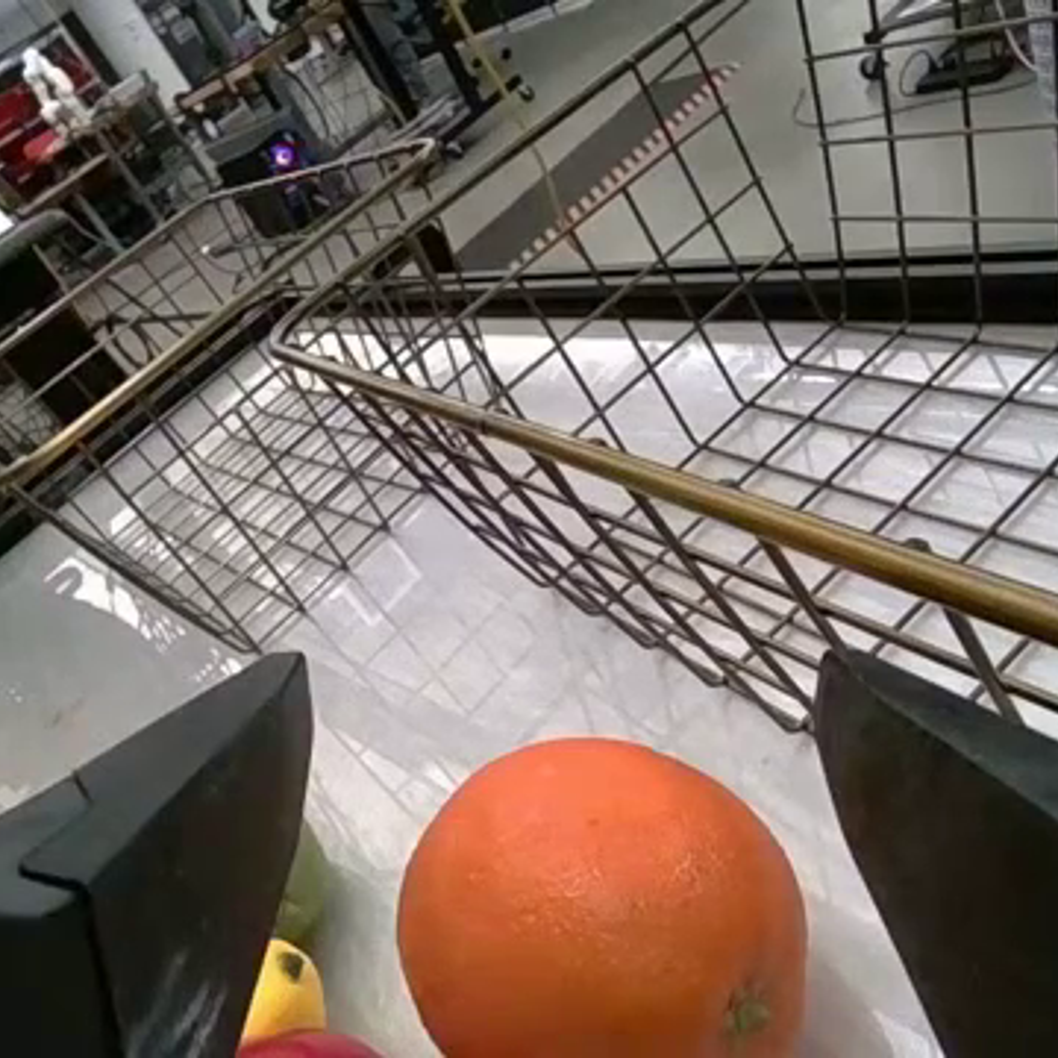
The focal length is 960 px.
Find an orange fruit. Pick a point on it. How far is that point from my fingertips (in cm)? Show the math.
Where the fingertips would meet: pixel (566, 696), depth ≈ 10.9 cm
Orange fruit: pixel (598, 897), depth ≈ 16.2 cm
Ahead = object depth - fingertip depth = 16.2 - 10.9 = 5.3 cm
Right of the fingertips ≈ 1.1 cm
Down from the fingertips ≈ 4.3 cm
Total distance = sqrt(ahead^2 + right^2 + down^2) = sqrt(5.3^2 + 1.1^2 + 4.3^2) = 6.9 cm
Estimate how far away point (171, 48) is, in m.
3.77
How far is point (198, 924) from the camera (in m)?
0.08
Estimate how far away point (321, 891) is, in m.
0.28
